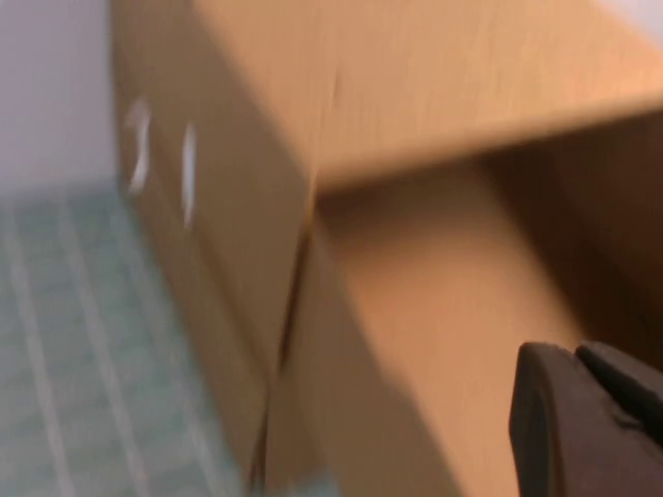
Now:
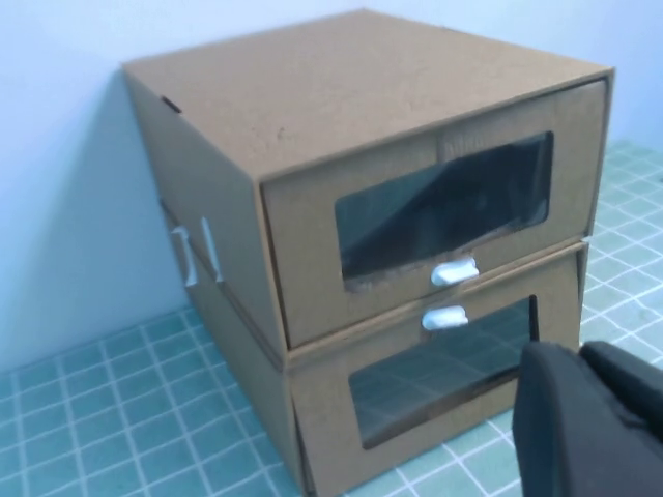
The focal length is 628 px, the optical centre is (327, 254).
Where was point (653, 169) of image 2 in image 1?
hidden
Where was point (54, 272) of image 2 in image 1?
out of view
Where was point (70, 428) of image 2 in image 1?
out of view
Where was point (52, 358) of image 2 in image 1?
out of view
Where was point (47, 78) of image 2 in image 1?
out of view
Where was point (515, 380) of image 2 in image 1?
hidden
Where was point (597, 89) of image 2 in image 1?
out of view
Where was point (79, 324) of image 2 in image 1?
out of view
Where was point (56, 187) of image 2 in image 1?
out of view
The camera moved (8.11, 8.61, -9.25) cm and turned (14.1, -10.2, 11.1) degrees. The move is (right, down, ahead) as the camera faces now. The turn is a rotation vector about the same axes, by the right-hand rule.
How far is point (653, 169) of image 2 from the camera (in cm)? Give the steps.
In image 1: hidden, so can't triangulate
Depth by eye ~ 93.3 cm
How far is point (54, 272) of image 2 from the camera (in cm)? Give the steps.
In image 1: out of view, so can't triangulate
Depth by eye ~ 69.9 cm
